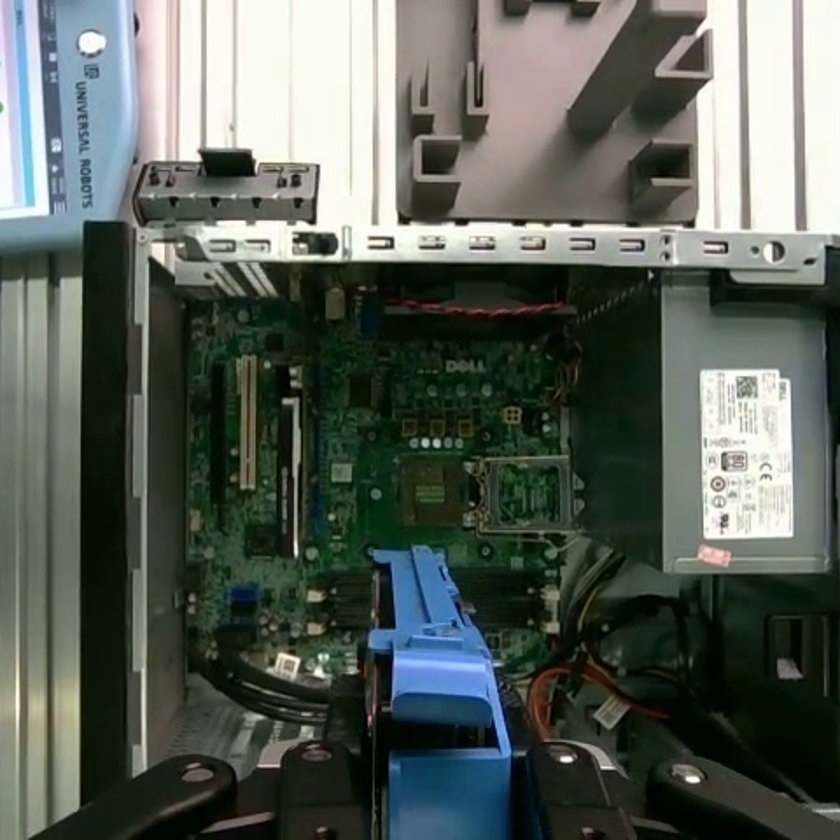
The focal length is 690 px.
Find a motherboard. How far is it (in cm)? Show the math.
Position in the image: (347, 438)
Edges: (189, 482), (576, 482)
Apparent span = 576 - 189 = 387 px
Actual span: about 24.6 cm
Depth = focal length * actual span / apparent span = 690 * 24.6 / 387 = 43.9 cm
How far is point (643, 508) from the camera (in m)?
0.340
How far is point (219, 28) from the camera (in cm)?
47.1
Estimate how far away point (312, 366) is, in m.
0.448
